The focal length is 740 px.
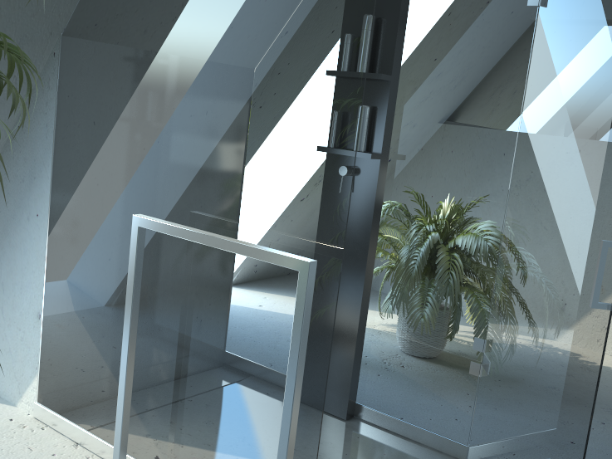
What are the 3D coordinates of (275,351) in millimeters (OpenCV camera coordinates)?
(-82, 323, 1952)

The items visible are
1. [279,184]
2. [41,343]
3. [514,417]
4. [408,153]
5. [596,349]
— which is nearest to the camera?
[596,349]

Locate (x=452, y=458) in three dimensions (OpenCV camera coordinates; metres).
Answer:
(0.54, 0.85, 2.76)

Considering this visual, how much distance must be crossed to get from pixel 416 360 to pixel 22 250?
1.53m

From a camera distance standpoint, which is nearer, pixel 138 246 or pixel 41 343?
pixel 138 246

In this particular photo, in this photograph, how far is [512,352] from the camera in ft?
7.60

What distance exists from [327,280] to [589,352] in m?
0.62

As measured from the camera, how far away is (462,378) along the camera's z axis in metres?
2.74

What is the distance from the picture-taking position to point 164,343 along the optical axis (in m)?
2.21

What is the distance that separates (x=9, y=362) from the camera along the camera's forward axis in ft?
8.95

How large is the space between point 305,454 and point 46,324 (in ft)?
3.78

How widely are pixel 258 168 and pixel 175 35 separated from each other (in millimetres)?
498

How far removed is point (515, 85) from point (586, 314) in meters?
1.06

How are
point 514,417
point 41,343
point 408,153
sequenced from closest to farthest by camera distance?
point 514,417 < point 41,343 < point 408,153

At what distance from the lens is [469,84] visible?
8.71 feet

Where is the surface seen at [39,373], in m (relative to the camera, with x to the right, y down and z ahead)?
(-0.96, 0.52, 2.62)

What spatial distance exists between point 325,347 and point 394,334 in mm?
1088

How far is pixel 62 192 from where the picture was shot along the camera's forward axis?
2473 mm

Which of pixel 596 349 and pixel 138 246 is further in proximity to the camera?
pixel 138 246

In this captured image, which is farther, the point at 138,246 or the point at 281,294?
the point at 138,246

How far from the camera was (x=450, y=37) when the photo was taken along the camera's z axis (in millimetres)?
2685

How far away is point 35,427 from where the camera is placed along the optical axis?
8.44 feet

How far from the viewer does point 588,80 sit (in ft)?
6.34
